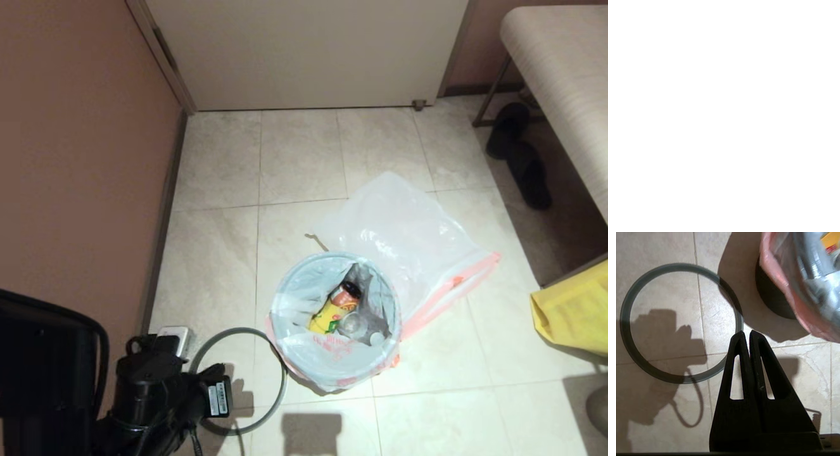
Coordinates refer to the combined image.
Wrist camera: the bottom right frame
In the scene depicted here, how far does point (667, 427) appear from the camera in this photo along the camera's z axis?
0.475 m

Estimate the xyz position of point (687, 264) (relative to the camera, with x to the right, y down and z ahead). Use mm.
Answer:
(-85, -168, 432)

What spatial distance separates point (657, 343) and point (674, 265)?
0.552ft

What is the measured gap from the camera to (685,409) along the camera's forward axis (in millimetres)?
475

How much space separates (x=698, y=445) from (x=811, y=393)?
30.7 centimetres

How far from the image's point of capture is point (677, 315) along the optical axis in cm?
44.4

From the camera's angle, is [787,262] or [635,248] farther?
[635,248]

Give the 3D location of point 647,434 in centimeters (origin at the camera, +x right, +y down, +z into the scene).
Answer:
(-18.9, 21.1, 47.0)

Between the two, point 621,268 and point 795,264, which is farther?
point 621,268

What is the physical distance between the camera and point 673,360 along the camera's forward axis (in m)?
0.456

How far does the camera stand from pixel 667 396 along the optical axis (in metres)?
0.465

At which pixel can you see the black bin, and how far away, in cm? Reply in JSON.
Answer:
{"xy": [773, 301], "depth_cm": 45.2}

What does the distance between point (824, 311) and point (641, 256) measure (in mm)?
380

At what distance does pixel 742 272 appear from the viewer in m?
0.453

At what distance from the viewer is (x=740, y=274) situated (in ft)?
1.487

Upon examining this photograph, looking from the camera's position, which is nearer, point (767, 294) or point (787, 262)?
point (787, 262)

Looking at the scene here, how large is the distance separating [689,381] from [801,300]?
32.7 centimetres

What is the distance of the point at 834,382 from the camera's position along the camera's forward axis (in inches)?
20.19
